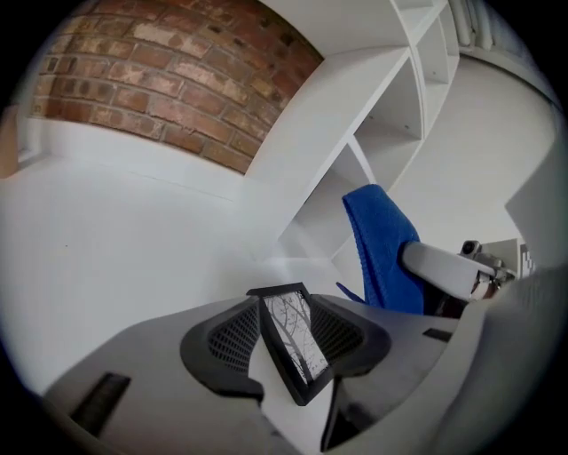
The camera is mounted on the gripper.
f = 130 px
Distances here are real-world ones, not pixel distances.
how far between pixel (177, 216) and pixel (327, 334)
27 cm.
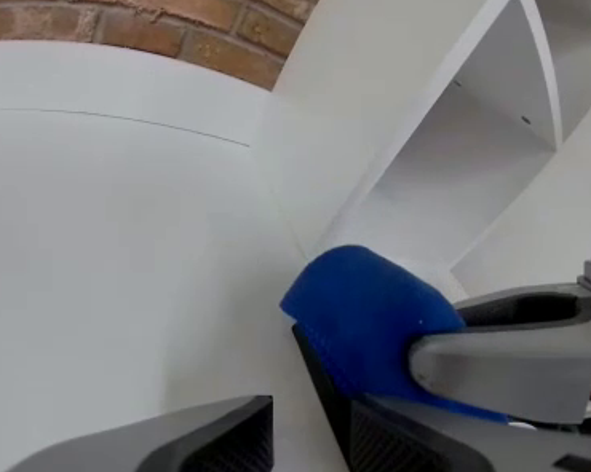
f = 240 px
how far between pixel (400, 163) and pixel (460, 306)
39 cm.
